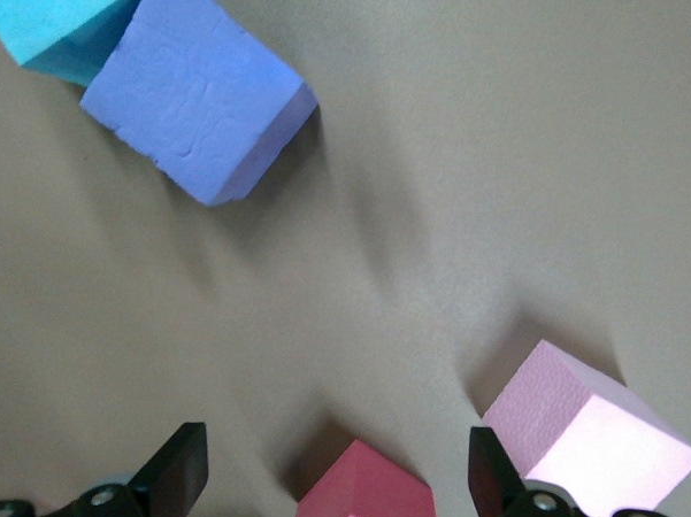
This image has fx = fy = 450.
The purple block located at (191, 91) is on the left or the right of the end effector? left
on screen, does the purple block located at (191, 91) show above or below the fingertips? above
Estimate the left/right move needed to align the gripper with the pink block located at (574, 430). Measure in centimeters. 10 cm to the right
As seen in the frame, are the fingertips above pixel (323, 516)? yes
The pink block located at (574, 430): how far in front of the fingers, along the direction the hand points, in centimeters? about 3 cm
